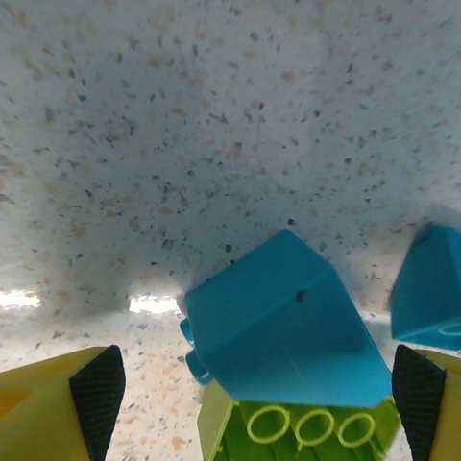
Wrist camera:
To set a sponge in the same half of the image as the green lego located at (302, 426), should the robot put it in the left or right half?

right

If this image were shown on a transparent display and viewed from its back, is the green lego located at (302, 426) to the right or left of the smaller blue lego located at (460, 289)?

right

